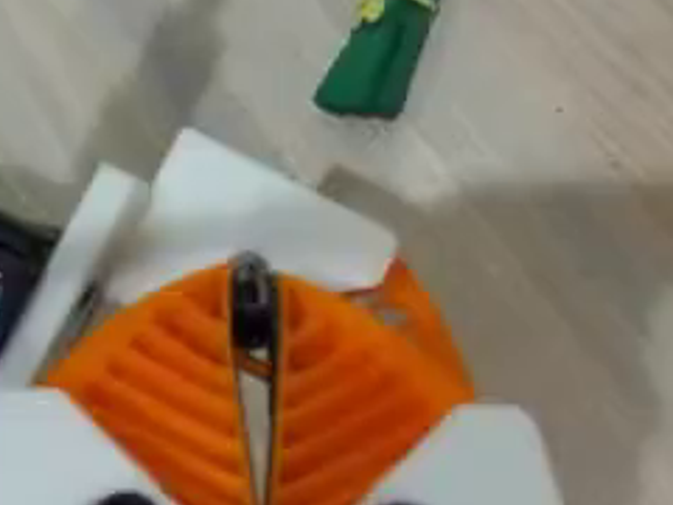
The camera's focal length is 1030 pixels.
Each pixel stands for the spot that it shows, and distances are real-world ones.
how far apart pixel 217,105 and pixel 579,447 18.2cm.
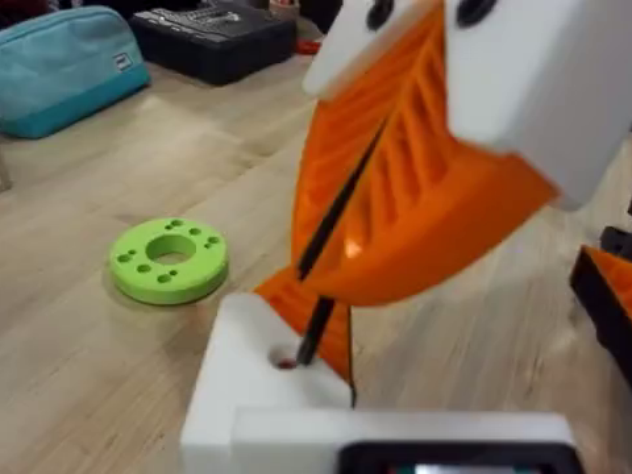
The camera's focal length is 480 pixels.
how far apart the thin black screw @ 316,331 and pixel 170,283 25.4cm.
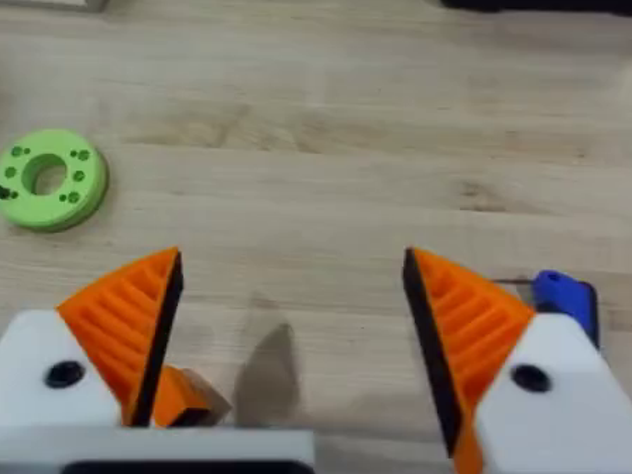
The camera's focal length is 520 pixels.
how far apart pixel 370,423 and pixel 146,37 39.7cm.
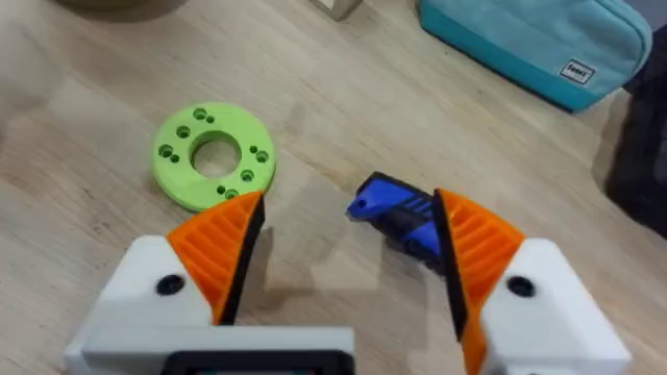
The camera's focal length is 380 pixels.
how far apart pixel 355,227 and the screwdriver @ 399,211 4.4cm.
